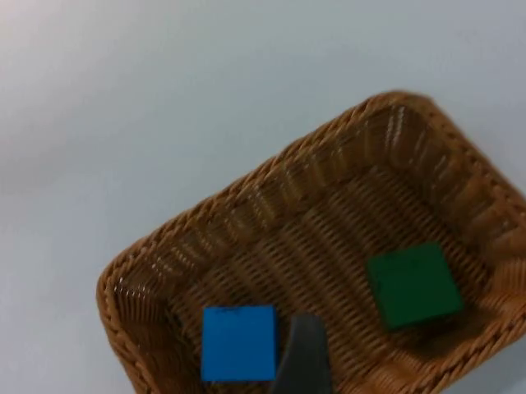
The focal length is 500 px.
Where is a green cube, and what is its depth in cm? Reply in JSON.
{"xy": [412, 283], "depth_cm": 34.1}
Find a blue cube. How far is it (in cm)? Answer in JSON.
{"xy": [240, 343], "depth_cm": 34.2}
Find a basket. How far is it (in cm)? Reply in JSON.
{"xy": [246, 193], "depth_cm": 37.5}
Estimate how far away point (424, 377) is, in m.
0.321
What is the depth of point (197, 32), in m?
0.502
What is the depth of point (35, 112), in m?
0.492
